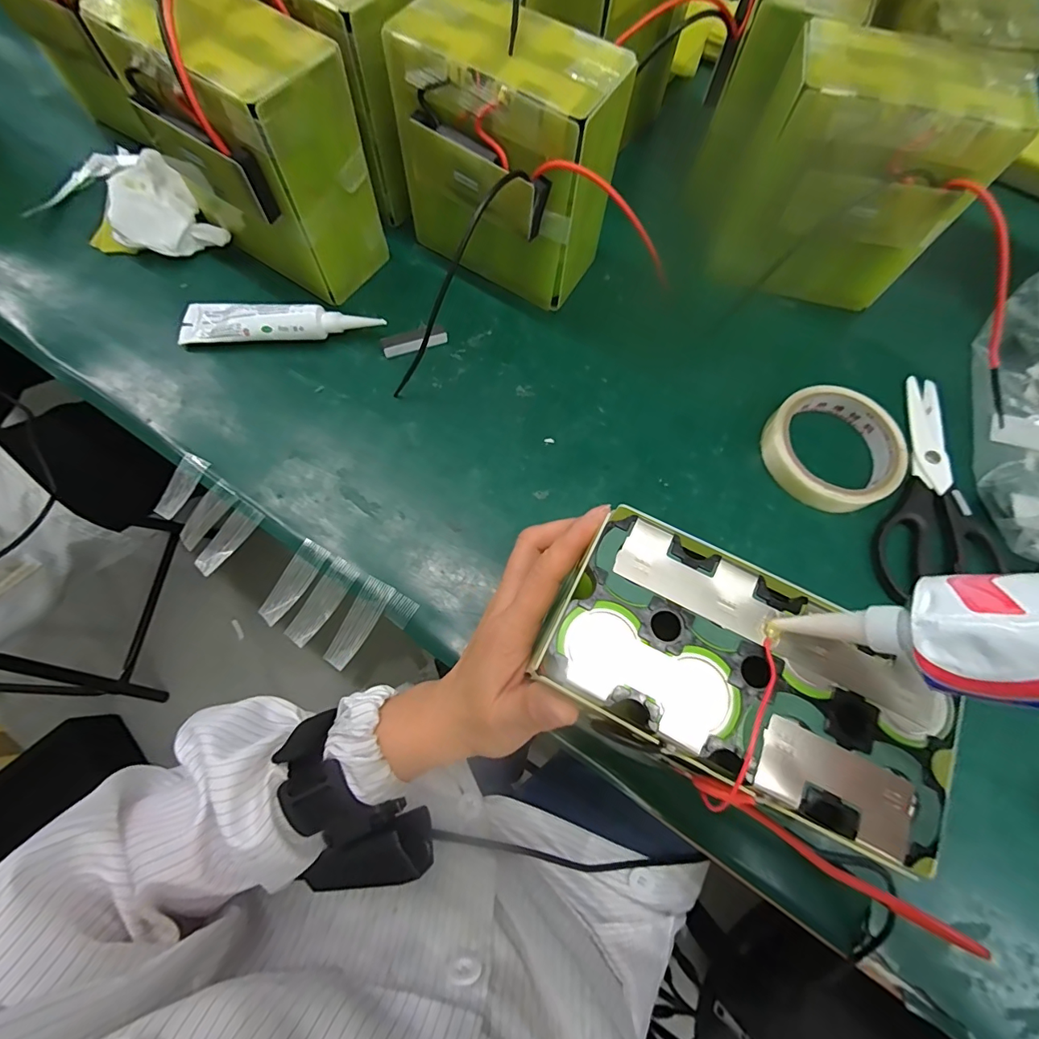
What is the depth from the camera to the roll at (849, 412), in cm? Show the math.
Opposite edges: (760, 449), (907, 449)
Real span parallel to the image plane ≈ 11.0 cm
Apparent span = 907 - 760 = 147 px
Focal length ≈ 470 px
Depth = focal length · real span / apparent span = 470 · 11.0 / 147 = 35.2 cm
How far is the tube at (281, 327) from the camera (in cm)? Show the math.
Opposite edges: (181, 324), (386, 324)
Real span parallel to the image plane ≈ 16.1 cm
Apparent span = 386 - 181 = 205 px
Depth = focal length · real span / apparent span = 470 · 16.1 / 205 = 36.9 cm
